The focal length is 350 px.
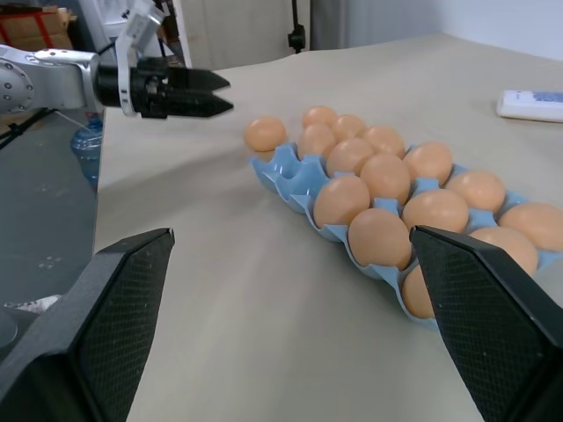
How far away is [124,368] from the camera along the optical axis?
6.9 centimetres

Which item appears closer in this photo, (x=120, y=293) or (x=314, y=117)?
(x=120, y=293)

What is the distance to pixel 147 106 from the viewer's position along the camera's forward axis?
1.243ft

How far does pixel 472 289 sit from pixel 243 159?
36.6 centimetres

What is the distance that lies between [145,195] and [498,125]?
44.4cm

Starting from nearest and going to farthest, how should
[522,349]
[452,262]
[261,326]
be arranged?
[522,349], [452,262], [261,326]

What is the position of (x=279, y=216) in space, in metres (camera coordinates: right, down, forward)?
(0.002, 0.006, 0.326)

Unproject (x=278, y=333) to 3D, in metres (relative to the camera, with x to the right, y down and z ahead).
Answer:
(0.001, 0.080, 0.226)

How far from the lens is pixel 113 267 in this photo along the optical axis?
70mm

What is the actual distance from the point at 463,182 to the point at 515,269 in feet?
0.811

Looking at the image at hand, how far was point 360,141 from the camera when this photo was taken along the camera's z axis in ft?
1.103

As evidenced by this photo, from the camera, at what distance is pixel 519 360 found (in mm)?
61

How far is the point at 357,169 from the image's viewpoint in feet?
1.064

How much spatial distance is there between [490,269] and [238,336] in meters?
0.187

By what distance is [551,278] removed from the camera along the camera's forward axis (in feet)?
0.807

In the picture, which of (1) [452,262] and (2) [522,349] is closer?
(2) [522,349]

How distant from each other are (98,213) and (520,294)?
1.230 ft

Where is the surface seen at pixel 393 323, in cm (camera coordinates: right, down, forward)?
(7.4, 7.2, 22.0)

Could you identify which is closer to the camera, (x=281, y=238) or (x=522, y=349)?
(x=522, y=349)

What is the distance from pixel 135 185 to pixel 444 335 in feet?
1.237

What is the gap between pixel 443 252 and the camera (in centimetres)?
8.6

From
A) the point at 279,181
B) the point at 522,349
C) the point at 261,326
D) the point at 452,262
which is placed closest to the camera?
the point at 522,349

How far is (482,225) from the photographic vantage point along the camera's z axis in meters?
0.262
